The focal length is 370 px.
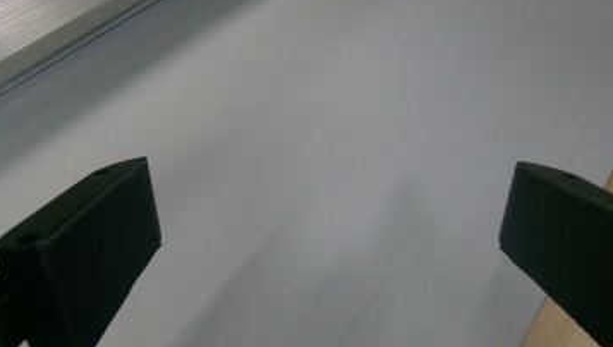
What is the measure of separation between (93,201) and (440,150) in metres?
0.134

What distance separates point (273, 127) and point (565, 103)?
0.452 ft

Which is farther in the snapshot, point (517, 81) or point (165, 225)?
point (517, 81)

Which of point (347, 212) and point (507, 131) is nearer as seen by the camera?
point (347, 212)

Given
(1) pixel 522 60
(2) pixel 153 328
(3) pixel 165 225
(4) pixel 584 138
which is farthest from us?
(1) pixel 522 60

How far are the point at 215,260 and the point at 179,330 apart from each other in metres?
0.026

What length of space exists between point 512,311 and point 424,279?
3.0cm

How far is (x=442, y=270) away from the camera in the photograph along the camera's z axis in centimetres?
13.2

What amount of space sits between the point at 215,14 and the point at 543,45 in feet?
0.589

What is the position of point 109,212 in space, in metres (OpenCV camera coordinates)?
(-0.041, 0.008, 0.076)

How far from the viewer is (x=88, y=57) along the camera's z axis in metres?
0.194

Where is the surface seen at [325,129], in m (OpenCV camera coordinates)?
(0.008, -0.019, 0.168)

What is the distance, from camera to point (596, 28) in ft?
0.679

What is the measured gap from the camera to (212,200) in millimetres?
148

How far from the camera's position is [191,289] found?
0.129 meters

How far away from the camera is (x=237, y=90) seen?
18.1 cm

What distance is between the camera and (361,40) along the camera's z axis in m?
0.201

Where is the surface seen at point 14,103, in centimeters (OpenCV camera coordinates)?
(-14.0, -3.3, 17.7)

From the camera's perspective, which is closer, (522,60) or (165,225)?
(165,225)

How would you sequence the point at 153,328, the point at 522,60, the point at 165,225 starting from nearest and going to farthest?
the point at 153,328, the point at 165,225, the point at 522,60

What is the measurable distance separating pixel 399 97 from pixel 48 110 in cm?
16.5

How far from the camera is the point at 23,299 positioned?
0.062 m

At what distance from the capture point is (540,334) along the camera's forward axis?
125mm
